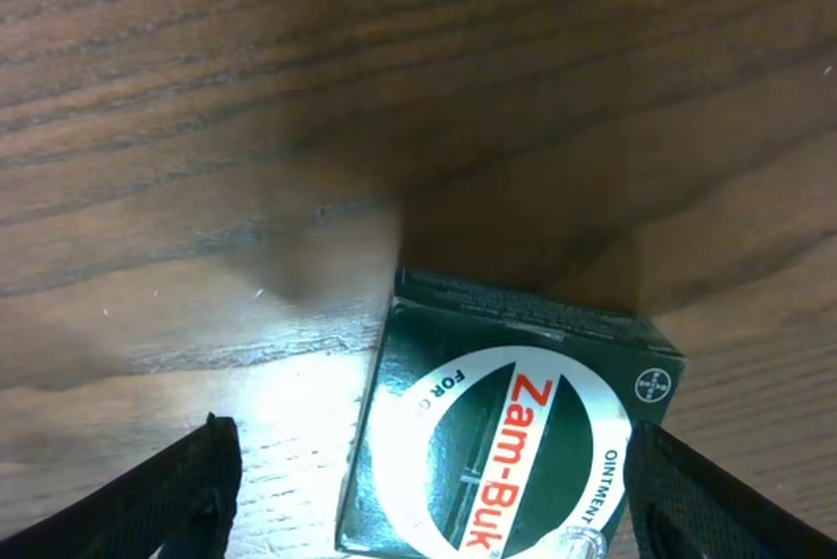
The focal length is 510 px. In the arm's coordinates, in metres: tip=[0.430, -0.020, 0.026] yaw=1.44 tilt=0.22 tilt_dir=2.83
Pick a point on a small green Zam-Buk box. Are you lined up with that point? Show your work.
Small green Zam-Buk box: at (505, 449)
Going straight down, the gripper lands at: (428, 429)
Offset right in the image: about 0.016 m
Offset up in the image: about -0.005 m
Image right, in the arm's axes = (cos(yaw), sin(yaw)) = (cos(1.44), sin(1.44)) = (0.130, 0.991)
Image up, in the arm's axes = (-sin(yaw), cos(yaw)) = (-0.991, 0.130)
Move = offset right * image right + offset up * image up = 0.016 * (0.130, 0.991) + (-0.005) * (-0.991, 0.130) = (0.007, 0.015) m
Target = tip + move = (0.430, -0.020) + (0.007, 0.015) = (0.437, -0.005) m
Distance to move = sqrt(0.007^2 + 0.015^2) = 0.017 m
Lined up (within 0.02 m)? 0.017 < 0.02, so yes
